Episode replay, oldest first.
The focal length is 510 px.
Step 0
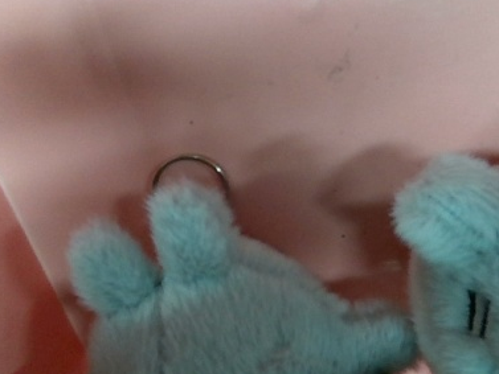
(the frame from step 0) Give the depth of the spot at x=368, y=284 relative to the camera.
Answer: The depth is 17.4 centimetres.
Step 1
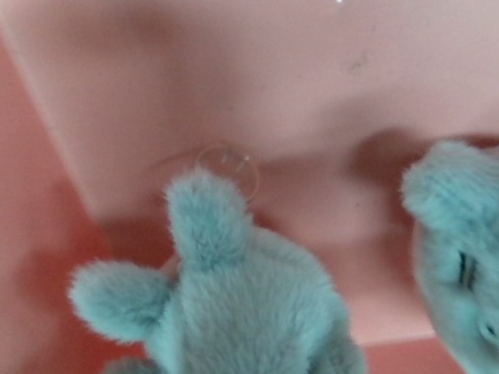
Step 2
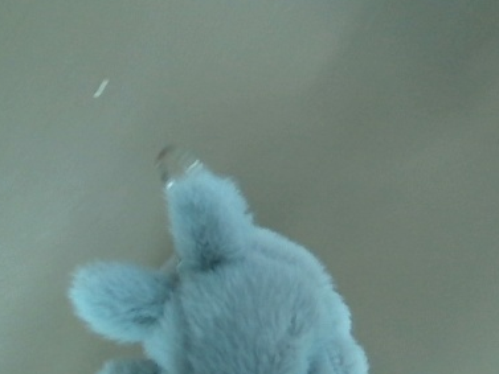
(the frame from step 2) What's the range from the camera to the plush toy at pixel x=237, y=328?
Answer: That's 12.6 centimetres.
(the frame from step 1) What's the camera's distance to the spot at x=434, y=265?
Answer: Roughly 15.1 centimetres from the viewpoint.
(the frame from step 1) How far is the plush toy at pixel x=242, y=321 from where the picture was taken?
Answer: The plush toy at pixel x=242, y=321 sits about 13.0 centimetres away.
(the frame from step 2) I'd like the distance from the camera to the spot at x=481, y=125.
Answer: Around 31.9 centimetres.
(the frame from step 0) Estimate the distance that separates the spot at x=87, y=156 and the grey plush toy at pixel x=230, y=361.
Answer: The distance is about 8.1 centimetres.
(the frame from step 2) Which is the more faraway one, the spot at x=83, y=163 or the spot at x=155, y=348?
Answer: I'd go with the spot at x=83, y=163.
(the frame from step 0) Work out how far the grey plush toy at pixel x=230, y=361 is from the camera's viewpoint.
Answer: It's about 12.0 centimetres away.
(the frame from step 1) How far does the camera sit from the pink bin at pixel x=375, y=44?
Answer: The camera is 16.6 centimetres from the pink bin at pixel x=375, y=44.
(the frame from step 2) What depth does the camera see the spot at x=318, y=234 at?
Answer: The camera is 34.5 centimetres from the spot at x=318, y=234.
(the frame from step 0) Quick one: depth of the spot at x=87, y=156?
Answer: 16.2 centimetres from the camera.
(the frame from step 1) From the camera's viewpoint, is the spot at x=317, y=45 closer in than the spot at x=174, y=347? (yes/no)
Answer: no
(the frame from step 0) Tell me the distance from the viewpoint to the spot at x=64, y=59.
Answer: I'd estimate 15.0 centimetres.
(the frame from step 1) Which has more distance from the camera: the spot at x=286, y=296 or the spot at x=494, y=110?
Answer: The spot at x=494, y=110 is the farther one.
